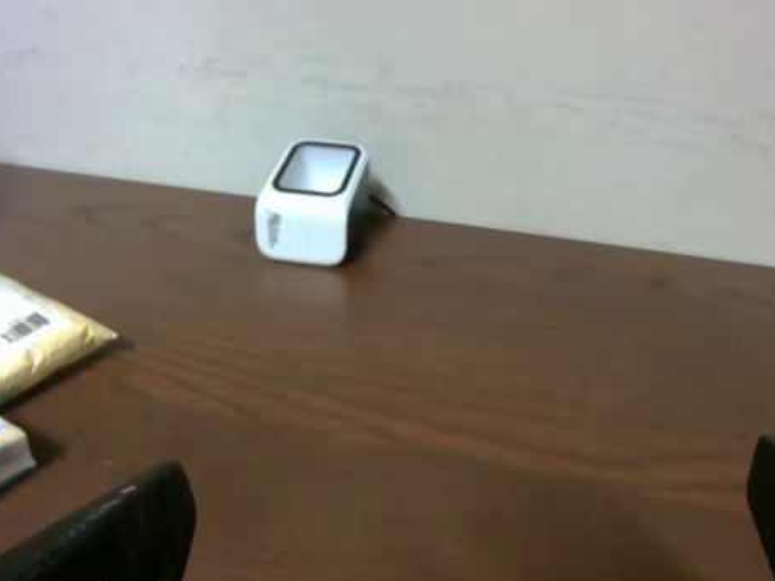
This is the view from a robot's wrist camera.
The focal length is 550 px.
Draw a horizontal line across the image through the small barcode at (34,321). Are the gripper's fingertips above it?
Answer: No.
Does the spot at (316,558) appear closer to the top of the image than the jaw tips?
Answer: No.
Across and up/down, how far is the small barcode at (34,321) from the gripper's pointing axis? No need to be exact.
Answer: The gripper should go 28 cm left and 9 cm down.
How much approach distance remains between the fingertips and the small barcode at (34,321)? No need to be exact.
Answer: Estimated 24 cm.
